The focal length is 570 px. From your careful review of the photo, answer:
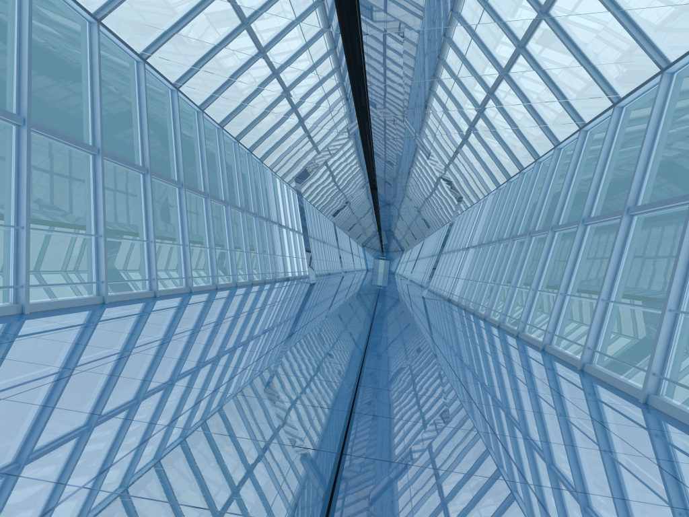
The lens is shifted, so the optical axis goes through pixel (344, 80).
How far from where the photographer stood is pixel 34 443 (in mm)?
2749

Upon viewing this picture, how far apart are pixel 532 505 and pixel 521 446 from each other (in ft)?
3.53

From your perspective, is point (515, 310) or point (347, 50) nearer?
point (347, 50)

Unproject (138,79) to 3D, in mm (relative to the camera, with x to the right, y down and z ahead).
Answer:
(-4229, -37, 11721)

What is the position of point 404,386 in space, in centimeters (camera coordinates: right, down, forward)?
(54, 278, 518)

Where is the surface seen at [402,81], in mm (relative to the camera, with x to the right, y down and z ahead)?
(870, 13, 8511)

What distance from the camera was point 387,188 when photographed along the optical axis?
19.9 m

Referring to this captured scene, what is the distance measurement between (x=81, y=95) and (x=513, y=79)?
36.0 metres

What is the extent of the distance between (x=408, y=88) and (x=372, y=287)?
21.9 metres

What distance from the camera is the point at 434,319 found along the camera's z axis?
13227mm

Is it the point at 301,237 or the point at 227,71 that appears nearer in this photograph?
the point at 227,71

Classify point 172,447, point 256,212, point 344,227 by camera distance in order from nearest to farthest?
point 172,447 < point 256,212 < point 344,227

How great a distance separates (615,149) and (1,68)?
41.7 meters

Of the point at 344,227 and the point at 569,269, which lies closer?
the point at 569,269

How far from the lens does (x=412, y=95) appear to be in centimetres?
926

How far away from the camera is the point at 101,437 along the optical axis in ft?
9.66

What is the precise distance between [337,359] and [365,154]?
8.64 metres

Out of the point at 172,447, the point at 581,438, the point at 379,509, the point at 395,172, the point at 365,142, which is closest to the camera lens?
the point at 379,509

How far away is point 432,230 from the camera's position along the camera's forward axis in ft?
140

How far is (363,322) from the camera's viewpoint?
10408 mm

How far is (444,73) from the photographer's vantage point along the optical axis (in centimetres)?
829

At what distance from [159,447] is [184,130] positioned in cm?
3213

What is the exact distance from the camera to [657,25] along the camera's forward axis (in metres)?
7.10
